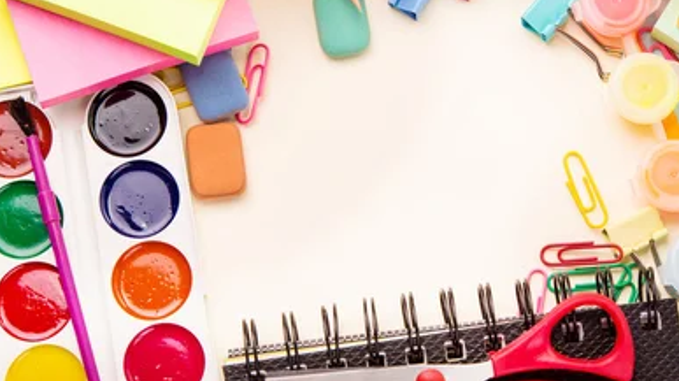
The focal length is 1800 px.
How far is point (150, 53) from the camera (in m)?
0.611
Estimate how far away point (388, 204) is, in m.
0.631
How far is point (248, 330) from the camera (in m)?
0.612
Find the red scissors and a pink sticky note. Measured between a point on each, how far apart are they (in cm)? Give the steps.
Red scissors: at (500, 367), depth ≈ 60.0 cm
Pink sticky note: at (83, 44), depth ≈ 61.0 cm
Gap across the image ≈ 17.8 cm
Depth gap = 61.0 − 60.0 = 1.0 cm
Distance = √(gap across the image² + depth gap²) = √(17.8² + 1.0²) = 17.8 cm
